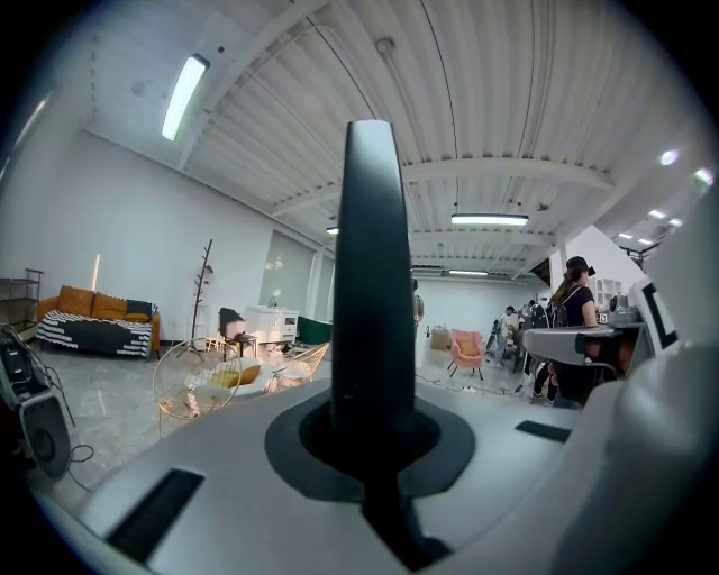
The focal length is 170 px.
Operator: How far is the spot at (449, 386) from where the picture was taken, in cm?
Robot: 236.6
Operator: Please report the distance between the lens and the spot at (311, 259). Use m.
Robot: 4.843
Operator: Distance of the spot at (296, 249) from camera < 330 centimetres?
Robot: no
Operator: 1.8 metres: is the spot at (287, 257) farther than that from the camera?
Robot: yes
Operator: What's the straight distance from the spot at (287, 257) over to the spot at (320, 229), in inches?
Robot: 45.2
